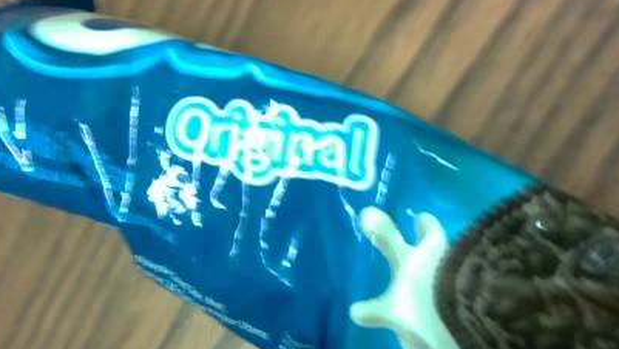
Give me the depth of the surface at (524, 166). Write numbers in words. Ninety-six millimetres
Which sits in front relative to the camera, the surface at (17, 278) or the surface at (402, 223)? The surface at (402, 223)
How far off is the surface at (542, 335) from whoever took this picture? Write numbers in words. Sixty-two millimetres
